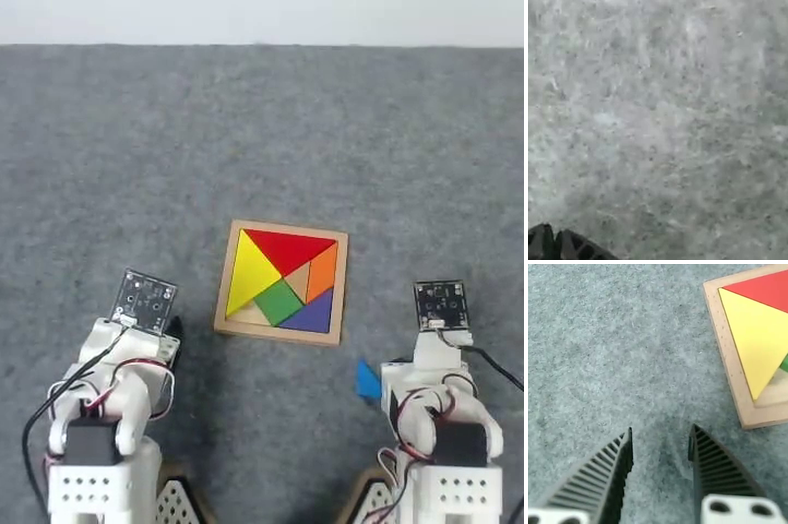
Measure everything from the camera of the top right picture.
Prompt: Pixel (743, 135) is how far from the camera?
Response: 149mm

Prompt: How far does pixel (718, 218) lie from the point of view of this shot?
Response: 145mm

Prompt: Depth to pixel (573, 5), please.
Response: 148mm

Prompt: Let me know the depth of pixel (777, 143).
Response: 151mm

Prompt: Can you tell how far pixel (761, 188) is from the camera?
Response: 148mm

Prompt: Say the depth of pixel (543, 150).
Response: 140mm

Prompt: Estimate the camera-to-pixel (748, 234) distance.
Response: 145mm

